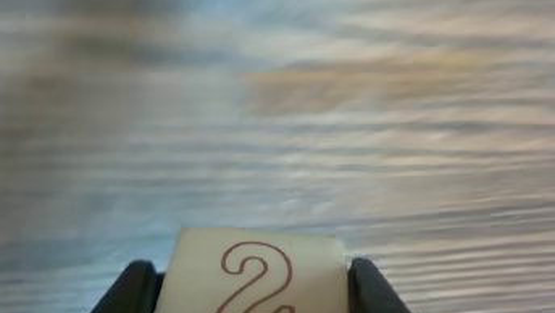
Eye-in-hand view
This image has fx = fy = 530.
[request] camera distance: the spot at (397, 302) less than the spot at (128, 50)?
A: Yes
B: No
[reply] A: Yes
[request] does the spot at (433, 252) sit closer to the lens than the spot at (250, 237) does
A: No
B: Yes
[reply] A: No
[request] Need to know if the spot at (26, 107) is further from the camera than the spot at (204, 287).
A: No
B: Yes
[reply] B: Yes
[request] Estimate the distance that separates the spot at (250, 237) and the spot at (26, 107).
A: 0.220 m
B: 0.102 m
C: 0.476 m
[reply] B: 0.102 m
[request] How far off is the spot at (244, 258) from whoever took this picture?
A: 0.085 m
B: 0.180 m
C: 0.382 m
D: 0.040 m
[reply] A: 0.085 m
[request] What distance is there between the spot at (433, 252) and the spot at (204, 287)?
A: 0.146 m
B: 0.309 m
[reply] A: 0.146 m
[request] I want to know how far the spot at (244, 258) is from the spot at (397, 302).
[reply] 0.024 m
